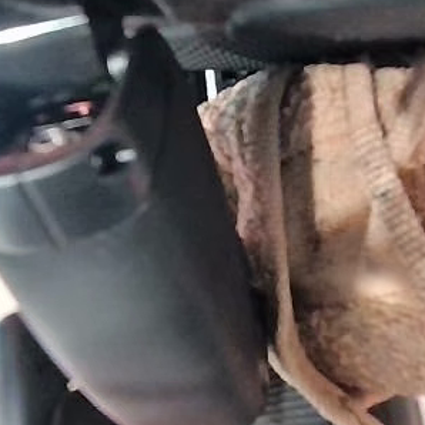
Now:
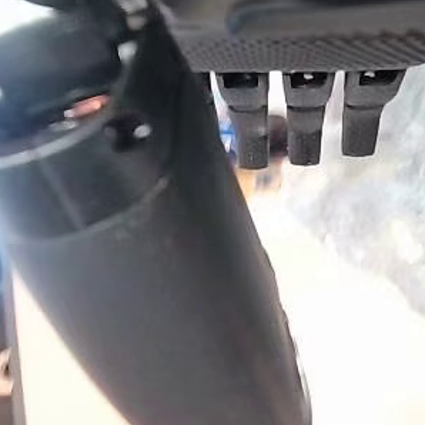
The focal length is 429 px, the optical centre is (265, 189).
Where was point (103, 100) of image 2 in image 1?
moved
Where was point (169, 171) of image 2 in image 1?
on the gripper
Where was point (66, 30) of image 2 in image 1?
moved
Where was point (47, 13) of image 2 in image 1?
moved
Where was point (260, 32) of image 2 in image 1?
on the gripper
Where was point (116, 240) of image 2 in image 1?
on the gripper
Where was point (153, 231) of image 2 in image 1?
on the gripper
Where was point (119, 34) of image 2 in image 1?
on the gripper
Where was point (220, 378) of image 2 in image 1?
on the gripper
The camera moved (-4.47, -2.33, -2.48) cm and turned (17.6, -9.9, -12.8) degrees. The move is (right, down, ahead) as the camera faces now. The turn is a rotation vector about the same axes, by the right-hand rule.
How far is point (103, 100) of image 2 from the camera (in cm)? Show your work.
Match in image 1: it moved, so can't triangulate
Depth ≈ 5.7 cm
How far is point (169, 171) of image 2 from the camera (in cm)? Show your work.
Match in image 1: it moves with the camera, so can't triangulate
Depth ≈ 6.4 cm
